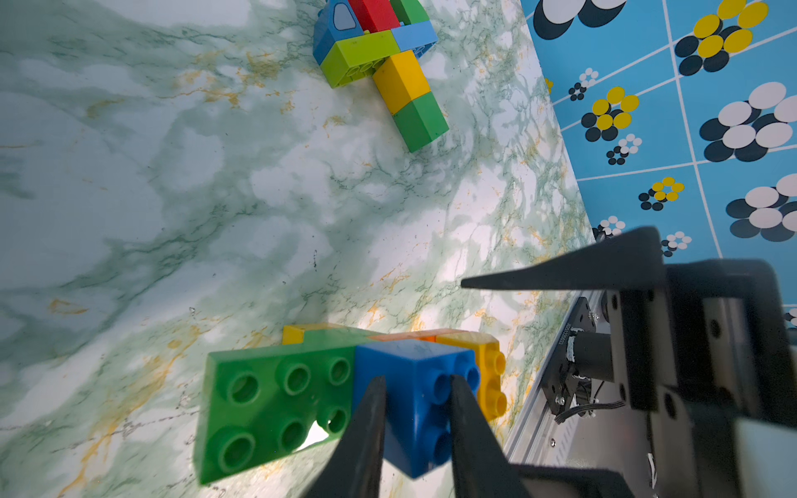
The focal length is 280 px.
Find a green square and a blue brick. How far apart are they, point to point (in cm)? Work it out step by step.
Green square: pixel (419, 120), depth ≈ 25.7 cm
Blue brick: pixel (416, 365), depth ≈ 8.6 cm
Difference in the image plane ≈ 13.7 cm
Depth difference = 25.7 − 8.6 = 17.1 cm
Distance = √(difference in the image plane² + depth difference²) = √(13.7² + 17.1²) = 21.9 cm
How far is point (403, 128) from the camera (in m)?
0.273
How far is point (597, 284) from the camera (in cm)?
10.6
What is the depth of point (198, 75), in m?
0.176
